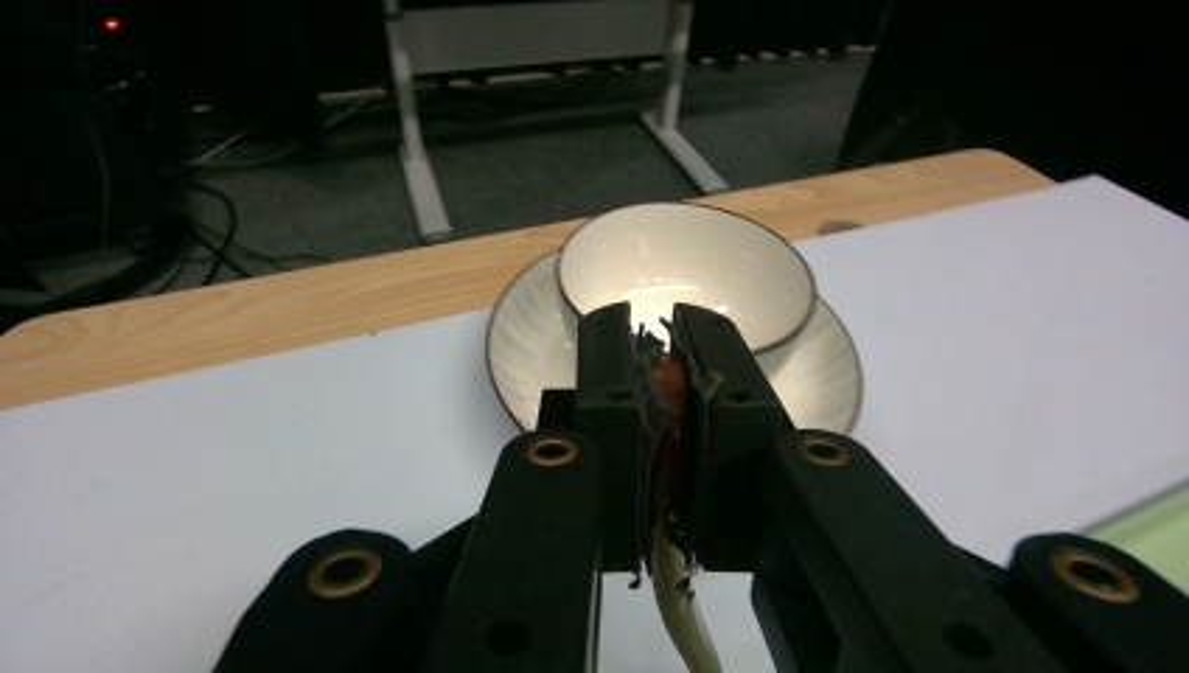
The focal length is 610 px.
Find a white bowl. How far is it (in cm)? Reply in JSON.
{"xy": [654, 256], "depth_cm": 30.9}
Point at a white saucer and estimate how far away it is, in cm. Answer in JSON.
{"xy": [811, 368], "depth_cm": 30.3}
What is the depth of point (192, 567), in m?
0.235
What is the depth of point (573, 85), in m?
2.077
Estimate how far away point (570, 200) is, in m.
1.564
